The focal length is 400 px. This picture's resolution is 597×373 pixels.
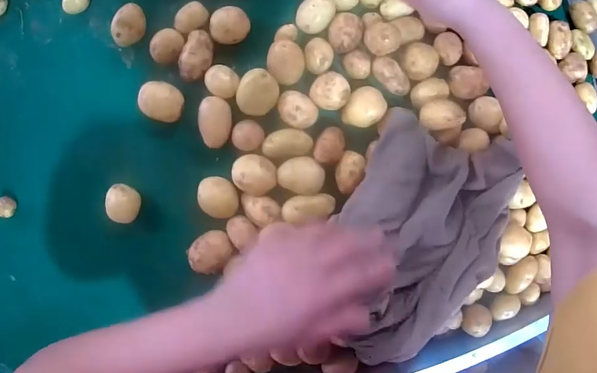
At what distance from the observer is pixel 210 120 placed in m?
0.42

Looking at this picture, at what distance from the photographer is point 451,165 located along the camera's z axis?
0.41 m

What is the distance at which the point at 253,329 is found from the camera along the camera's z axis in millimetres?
291

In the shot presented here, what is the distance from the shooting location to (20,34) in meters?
0.43

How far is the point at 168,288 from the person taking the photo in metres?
0.50

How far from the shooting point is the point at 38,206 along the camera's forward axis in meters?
0.48

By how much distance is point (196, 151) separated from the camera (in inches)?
18.12

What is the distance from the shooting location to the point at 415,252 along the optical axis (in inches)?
15.73

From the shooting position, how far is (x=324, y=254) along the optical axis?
316mm
